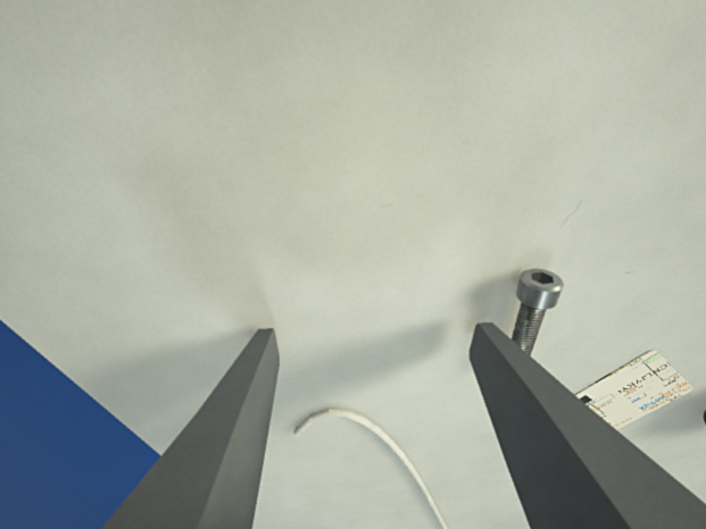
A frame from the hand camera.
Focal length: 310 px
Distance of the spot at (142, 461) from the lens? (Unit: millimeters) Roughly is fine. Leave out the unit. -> 1430
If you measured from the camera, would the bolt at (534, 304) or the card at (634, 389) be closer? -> bolt
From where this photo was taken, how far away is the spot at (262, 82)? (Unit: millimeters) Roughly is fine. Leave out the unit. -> 69
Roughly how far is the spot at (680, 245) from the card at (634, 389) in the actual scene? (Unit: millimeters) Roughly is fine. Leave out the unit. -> 86
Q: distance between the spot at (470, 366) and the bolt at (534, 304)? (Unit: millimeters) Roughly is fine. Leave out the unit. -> 45
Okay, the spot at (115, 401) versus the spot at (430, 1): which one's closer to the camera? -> spot at (430, 1)
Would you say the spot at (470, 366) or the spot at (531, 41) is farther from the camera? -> spot at (470, 366)
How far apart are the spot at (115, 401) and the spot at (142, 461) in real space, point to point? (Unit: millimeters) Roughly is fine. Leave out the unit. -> 1789
